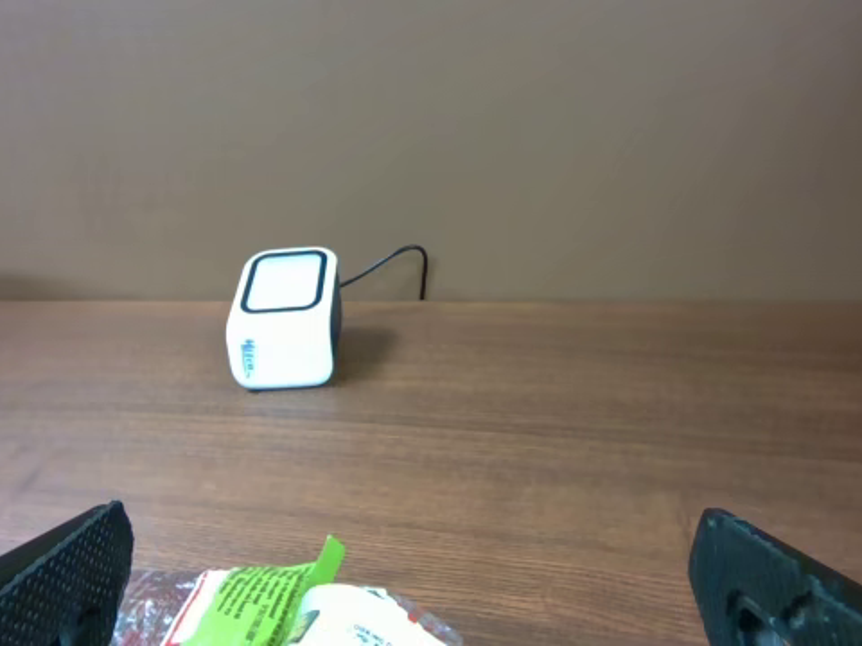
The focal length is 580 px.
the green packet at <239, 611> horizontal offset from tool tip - left 7.7 cm
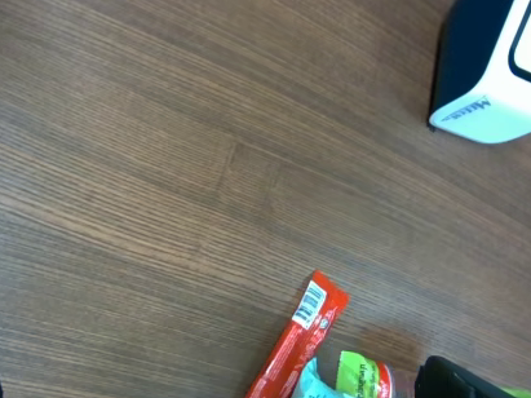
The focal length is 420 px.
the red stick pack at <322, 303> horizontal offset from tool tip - right 8.3 cm
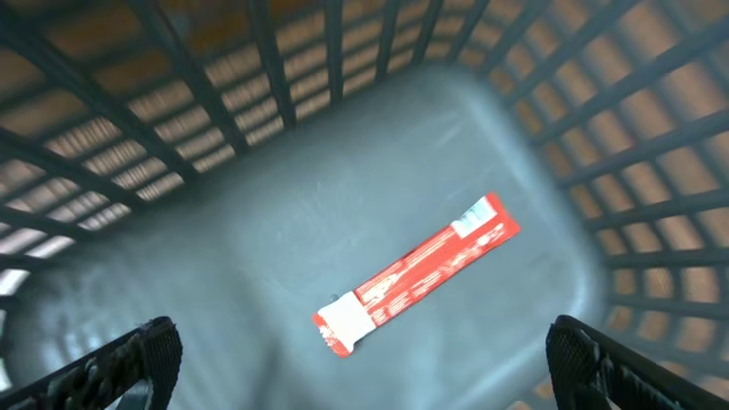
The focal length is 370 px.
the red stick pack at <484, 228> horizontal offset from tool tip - right 8.6 cm
